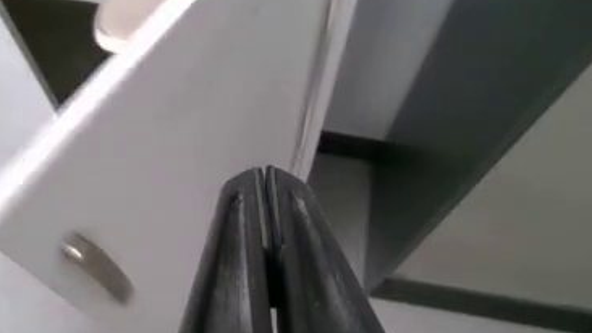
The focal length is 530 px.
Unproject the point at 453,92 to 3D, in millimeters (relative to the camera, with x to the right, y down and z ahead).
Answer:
(194, -91, 702)

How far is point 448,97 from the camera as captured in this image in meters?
0.722

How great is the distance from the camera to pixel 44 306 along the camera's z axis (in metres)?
1.044

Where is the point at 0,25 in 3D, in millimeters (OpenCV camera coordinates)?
(-238, -115, 407)

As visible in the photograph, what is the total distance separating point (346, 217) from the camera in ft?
3.810

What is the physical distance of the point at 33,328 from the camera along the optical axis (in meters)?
1.020

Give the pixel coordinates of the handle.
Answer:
(88, 256)

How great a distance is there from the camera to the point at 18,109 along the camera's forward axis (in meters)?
0.505

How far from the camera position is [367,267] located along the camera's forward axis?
108.1 cm

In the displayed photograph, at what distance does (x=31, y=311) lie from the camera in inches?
40.87

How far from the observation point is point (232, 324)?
101 mm
